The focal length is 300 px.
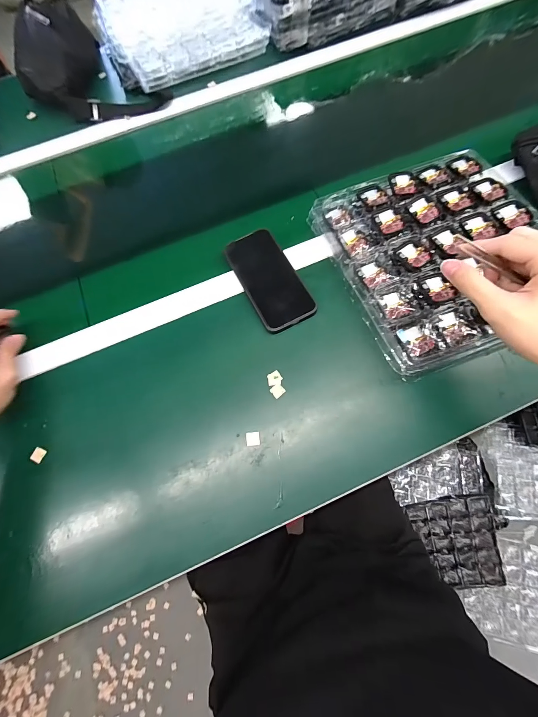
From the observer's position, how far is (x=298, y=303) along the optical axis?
408 millimetres

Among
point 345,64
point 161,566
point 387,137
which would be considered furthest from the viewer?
point 387,137

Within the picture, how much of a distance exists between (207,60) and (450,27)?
644mm

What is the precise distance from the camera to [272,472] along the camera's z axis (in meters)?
0.35

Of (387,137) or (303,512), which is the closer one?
(303,512)

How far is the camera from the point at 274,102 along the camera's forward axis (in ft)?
2.39

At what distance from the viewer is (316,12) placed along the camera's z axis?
59.5cm

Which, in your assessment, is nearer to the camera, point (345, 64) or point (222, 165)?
point (345, 64)

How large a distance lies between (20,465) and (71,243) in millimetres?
1214

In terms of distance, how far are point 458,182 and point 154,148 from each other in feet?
3.66

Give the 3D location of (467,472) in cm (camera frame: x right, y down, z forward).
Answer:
(63.0, 36.1, 94.7)

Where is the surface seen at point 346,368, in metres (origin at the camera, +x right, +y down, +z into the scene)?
(0.102, 0.013, 0.391)

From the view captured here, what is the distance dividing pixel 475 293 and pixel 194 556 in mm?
393

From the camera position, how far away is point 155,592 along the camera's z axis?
963 millimetres

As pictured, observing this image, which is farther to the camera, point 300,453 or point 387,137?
point 387,137

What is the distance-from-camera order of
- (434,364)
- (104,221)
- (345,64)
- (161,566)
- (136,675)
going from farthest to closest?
(104,221) → (136,675) → (345,64) → (434,364) → (161,566)

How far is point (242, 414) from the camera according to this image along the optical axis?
0.38 metres

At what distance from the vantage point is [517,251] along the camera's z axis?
10.16 inches

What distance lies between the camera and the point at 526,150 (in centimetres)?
45.1

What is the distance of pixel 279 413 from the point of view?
0.38m

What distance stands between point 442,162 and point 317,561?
0.64 meters

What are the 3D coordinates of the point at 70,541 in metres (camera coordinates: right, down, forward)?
(-0.228, 0.210, 0.343)

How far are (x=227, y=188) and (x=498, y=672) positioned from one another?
1.71 m
